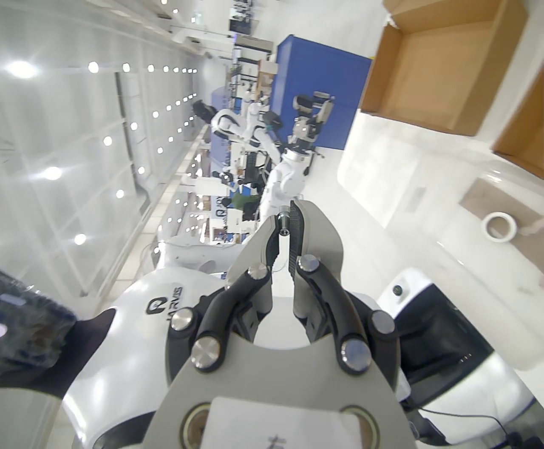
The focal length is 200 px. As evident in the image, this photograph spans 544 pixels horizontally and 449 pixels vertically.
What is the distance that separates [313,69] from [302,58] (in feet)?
0.32

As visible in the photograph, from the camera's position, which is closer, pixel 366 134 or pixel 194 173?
pixel 366 134

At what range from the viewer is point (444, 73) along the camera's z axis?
0.42 metres

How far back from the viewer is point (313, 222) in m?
0.11

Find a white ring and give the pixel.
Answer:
(502,227)

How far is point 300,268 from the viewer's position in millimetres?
87

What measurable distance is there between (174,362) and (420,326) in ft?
3.49

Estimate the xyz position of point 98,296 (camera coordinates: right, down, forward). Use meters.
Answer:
(-3.811, 1.743, 4.004)

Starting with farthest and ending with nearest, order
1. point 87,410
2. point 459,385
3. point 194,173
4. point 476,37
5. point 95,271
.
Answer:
point 194,173 → point 95,271 → point 459,385 → point 476,37 → point 87,410

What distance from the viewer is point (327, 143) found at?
5.222 feet

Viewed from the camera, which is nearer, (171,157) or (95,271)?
(95,271)

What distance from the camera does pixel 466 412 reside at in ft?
1.97

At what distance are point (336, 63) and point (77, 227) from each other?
16.271 feet

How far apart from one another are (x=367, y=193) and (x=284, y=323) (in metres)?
0.45

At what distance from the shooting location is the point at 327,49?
126.8cm

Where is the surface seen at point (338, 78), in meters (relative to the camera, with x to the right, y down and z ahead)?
(0.422, -0.962, 1.422)

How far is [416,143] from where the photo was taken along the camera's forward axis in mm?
482

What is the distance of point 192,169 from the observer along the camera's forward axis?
20.954 feet
